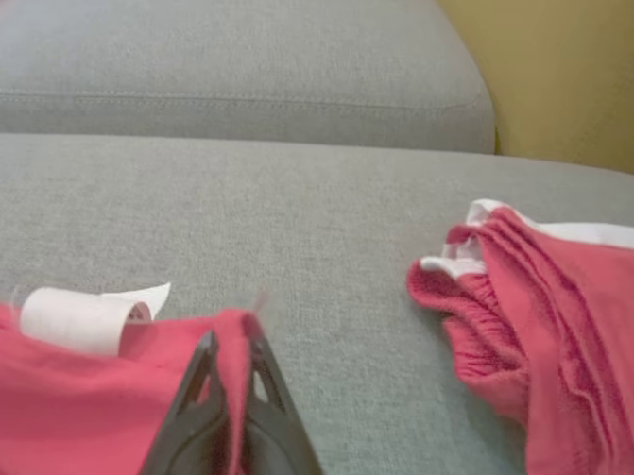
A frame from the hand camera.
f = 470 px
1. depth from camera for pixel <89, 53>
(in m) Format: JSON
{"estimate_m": 0.436}
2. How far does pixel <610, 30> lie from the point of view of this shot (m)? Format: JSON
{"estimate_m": 0.423}
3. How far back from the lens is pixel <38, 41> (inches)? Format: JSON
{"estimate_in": 17.4}
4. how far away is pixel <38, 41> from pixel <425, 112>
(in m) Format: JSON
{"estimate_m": 0.379}
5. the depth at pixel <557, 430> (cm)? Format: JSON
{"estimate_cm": 14.3}
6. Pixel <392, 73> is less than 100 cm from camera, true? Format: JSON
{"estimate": true}
